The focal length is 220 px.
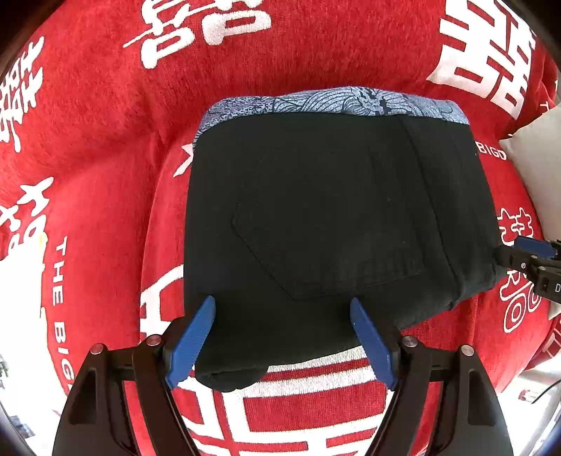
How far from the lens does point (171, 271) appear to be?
0.195 m

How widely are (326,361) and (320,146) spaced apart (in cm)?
15.7

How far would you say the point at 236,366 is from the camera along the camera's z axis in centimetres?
9.7

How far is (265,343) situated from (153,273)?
164mm

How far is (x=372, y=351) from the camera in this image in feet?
0.240

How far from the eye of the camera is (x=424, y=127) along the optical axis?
128 mm

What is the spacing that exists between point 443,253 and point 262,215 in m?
0.116

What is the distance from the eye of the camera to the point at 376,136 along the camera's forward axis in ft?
0.433

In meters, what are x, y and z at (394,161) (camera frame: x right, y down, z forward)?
(0.078, -0.052, 0.127)

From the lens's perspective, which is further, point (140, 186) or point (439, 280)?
point (140, 186)

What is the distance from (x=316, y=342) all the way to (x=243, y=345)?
0.037 meters

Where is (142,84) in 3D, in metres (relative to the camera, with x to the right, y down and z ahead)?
(-0.148, -0.165, 0.151)

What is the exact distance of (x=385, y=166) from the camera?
12.6 centimetres

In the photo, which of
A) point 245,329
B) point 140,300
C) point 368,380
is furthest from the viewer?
point 140,300

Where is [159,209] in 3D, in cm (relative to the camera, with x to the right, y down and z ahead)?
(-14.4, -3.3, 22.5)

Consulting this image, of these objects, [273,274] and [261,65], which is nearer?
[273,274]

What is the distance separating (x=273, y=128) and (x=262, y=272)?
0.095 m

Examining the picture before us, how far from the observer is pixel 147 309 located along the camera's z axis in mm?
188

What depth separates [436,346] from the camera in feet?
0.460

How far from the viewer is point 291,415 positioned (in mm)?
132

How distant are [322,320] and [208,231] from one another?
0.262ft

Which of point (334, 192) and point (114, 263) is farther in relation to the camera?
point (114, 263)

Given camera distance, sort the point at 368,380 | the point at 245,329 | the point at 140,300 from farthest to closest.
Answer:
the point at 140,300
the point at 368,380
the point at 245,329
